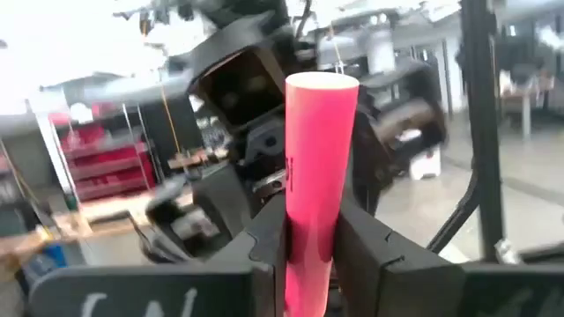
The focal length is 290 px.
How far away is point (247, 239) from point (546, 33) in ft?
20.091

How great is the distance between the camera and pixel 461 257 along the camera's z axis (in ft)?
2.391

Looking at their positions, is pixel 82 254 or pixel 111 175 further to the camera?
pixel 111 175

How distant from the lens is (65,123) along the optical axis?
4156mm

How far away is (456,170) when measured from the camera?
147.99 inches

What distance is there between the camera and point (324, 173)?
7.7 centimetres

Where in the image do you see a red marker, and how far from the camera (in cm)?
(315, 176), 7.7 cm

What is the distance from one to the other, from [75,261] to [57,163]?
2637mm

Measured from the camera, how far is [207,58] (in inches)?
6.26

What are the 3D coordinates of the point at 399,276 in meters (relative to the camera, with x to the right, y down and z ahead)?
(0.021, 0.022, 0.053)

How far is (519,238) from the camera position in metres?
2.154

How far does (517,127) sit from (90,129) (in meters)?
6.917

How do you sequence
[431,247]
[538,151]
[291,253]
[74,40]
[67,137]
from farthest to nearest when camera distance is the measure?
[67,137] → [538,151] → [74,40] → [431,247] → [291,253]

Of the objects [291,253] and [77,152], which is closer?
[291,253]

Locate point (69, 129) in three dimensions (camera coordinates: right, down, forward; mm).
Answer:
(-3314, -496, 4346)

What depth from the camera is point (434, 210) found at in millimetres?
2856

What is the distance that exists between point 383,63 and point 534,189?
263.3cm

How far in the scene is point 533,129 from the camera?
15.143ft
